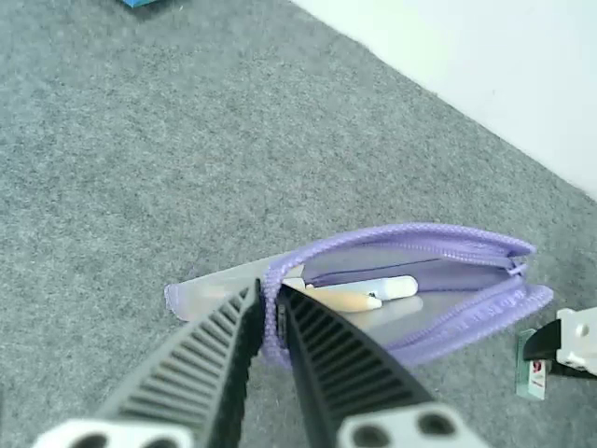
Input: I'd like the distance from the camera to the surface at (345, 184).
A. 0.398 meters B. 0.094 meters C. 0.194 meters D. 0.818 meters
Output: A
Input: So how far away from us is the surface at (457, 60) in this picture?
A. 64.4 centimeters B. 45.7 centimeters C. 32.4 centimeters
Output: B
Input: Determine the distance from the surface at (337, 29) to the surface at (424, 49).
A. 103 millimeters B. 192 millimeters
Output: A
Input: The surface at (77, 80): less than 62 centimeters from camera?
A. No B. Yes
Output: B
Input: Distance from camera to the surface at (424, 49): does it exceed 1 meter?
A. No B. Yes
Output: A
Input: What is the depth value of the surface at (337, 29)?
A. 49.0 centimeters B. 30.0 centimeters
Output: A
